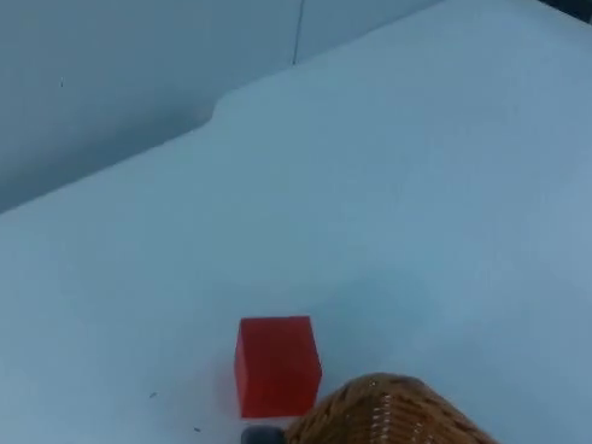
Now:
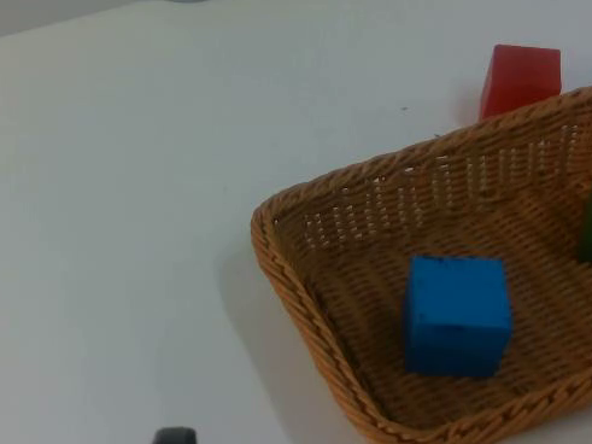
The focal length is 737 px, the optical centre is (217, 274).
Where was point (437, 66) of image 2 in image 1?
[178, 326]
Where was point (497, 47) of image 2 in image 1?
[243, 322]
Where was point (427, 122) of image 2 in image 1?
[182, 411]
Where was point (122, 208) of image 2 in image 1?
out of view
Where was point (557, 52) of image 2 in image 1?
[307, 320]
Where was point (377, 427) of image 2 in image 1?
out of view
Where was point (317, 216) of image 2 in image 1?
out of view
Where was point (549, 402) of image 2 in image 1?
out of view
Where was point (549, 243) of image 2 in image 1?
out of view
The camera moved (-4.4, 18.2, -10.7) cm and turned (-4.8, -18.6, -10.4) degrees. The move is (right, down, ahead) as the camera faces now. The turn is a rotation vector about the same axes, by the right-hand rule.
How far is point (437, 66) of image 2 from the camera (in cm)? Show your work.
Same point in image 1: (178, 326)
Lens distortion: small
Without the rotation = (178, 326) rotated by (4.8, 18.6, 10.4) degrees = (417, 279)
Parallax in y = 279 - 66 = 213 px
Pixels from centre = 279 - 274 = 5 px
Depth = (focal length · move down - pixels from centre · move ahead) / parallax = (737 · 18.2 - 5 · (-10.7)) / 213 = (13413.4 - (-53.5)) / 213 = 13466.9 / 213 = 63.2 cm
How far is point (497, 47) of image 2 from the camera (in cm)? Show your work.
Same point in image 1: (243, 322)
Lens distortion: small
Without the rotation = (243, 322) rotated by (4.8, 18.6, 10.4) degrees = (488, 288)
Parallax in y = 288 - 47 = 241 px
Pixels from centre = 288 - 274 = 14 px
Depth = (focal length · move down - pixels from centre · move ahead) / parallax = (737 · 18.2 - 14 · (-10.7)) / 241 = (13413.4 - (-149.8)) / 241 = 13563.2 / 241 = 56.3 cm
